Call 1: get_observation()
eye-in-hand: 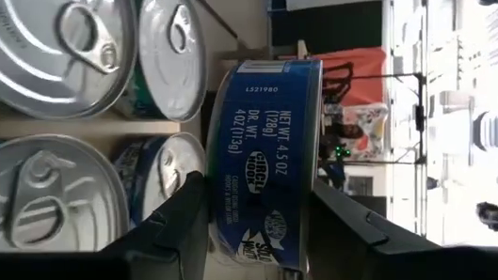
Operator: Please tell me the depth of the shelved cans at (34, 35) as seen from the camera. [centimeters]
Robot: 9.4
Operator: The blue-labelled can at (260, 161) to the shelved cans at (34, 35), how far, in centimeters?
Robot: 8.4
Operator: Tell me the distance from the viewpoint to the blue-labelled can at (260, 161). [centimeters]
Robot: 9.5
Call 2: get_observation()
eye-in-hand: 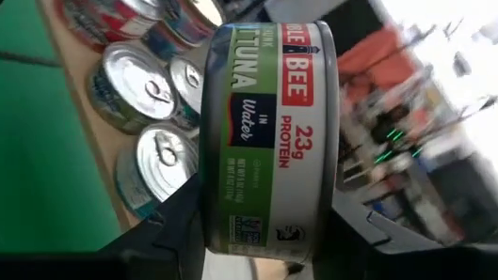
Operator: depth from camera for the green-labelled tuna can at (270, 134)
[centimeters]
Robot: 7.6
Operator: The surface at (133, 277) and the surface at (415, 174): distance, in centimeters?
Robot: 329.5
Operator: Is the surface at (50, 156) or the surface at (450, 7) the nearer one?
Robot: surface at (50, 156)
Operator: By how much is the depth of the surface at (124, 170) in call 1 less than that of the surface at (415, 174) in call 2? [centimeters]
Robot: 276.7
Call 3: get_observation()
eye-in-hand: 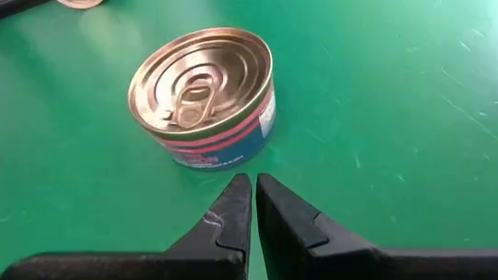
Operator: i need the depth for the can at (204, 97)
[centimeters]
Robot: 16.4
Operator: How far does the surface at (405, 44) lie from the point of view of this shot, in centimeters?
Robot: 21.8
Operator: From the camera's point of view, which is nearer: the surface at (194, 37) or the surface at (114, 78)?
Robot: surface at (194, 37)
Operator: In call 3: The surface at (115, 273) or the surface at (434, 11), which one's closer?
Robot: surface at (115, 273)
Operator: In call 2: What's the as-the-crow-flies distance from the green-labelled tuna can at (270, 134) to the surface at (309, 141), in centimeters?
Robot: 1.0
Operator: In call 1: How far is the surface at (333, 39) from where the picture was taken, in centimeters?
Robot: 456.3
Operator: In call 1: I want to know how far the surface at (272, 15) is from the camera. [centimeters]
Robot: 474.2
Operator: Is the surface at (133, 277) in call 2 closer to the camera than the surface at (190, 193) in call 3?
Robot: yes
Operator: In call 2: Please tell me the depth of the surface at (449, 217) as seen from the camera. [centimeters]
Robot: 265.1
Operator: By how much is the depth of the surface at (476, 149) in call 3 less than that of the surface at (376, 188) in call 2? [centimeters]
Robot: 282.8
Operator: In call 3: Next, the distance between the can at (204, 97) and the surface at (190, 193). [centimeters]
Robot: 5.7
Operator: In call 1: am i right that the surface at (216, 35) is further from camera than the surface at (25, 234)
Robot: yes
